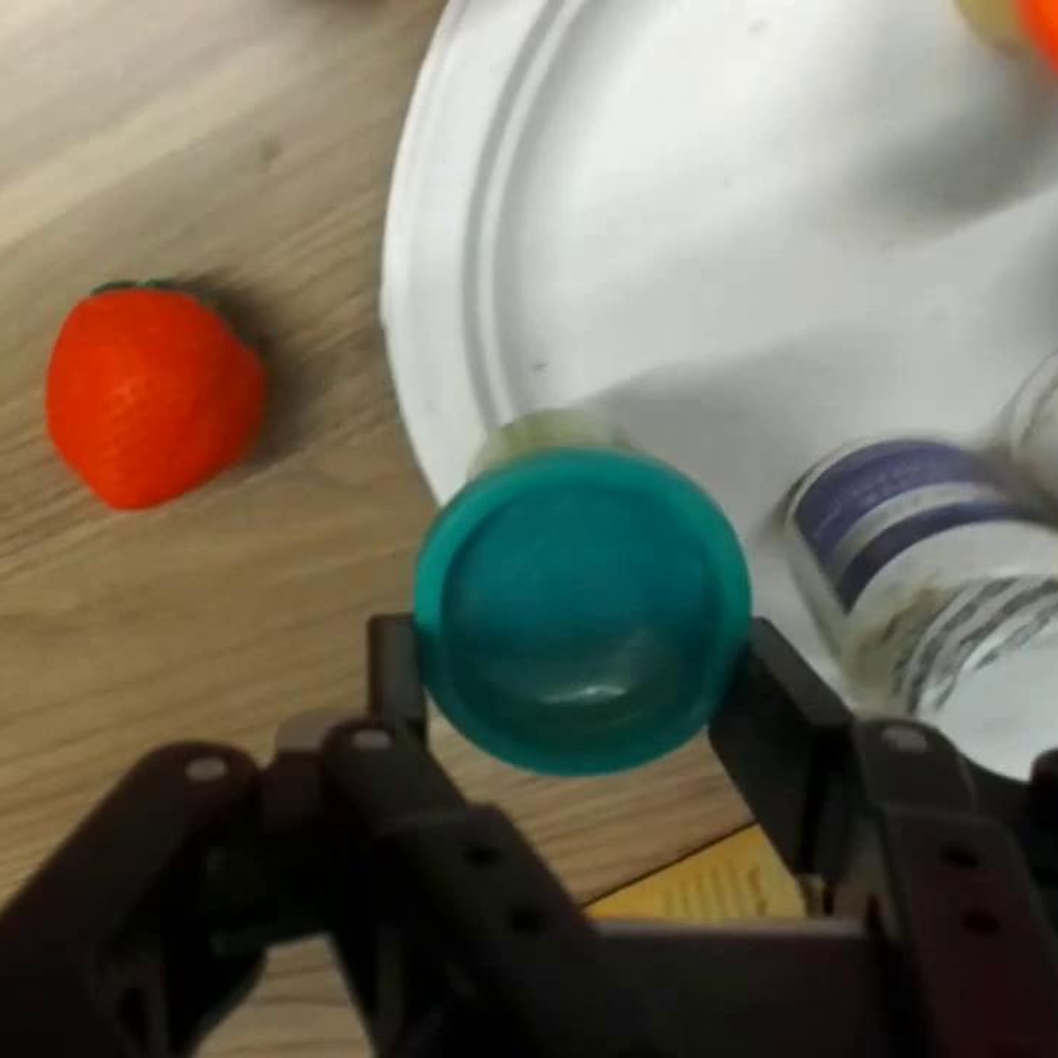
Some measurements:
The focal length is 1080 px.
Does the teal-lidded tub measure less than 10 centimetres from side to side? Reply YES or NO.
YES.
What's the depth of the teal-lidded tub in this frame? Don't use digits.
Sixteen centimetres.
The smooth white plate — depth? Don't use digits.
Twenty-three centimetres.
